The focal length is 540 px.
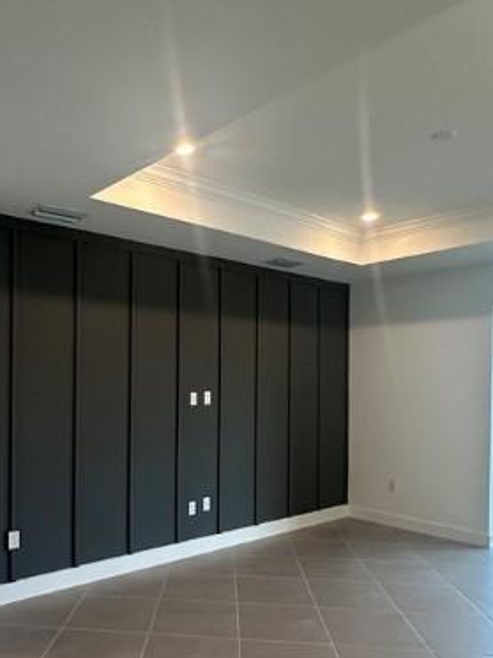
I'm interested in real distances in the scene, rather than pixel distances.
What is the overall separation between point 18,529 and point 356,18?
11.2ft

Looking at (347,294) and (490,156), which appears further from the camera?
(347,294)

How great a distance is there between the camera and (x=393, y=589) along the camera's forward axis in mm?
4092

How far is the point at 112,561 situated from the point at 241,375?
213 centimetres

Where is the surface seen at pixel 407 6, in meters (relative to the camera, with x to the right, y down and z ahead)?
(0.46, -0.96, 1.87)

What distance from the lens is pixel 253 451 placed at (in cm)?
535

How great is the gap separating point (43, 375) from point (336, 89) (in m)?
2.55

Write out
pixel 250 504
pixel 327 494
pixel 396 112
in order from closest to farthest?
1. pixel 396 112
2. pixel 250 504
3. pixel 327 494

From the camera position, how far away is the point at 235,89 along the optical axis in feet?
7.50

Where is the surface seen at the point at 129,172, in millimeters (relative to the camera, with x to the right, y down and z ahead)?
(-670, -842, 3039)

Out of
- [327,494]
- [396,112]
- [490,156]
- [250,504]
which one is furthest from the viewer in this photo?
[327,494]

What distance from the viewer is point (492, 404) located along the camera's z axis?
5.62 meters

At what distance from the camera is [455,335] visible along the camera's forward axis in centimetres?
597

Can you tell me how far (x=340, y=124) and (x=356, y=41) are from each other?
1313 mm

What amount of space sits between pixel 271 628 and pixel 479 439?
3252mm

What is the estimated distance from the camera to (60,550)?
145 inches

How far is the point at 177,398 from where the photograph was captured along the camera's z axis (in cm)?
467

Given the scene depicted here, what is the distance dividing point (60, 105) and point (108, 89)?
0.25 m

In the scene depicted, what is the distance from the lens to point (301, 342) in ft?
19.8

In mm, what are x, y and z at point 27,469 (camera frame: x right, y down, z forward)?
(-1557, 1004, 3546)

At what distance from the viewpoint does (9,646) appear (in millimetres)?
2750

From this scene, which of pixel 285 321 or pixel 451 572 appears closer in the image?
pixel 451 572

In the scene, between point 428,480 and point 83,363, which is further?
point 428,480
